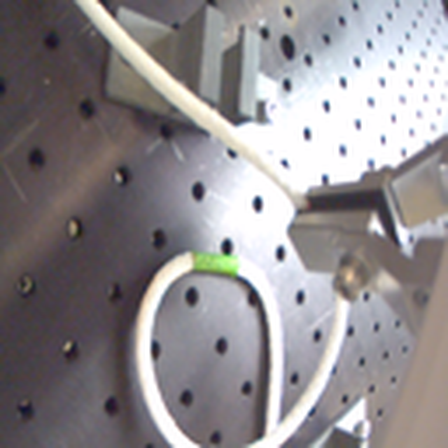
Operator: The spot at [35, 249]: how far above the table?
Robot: 0.0in
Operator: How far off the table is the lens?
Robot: 5.3in
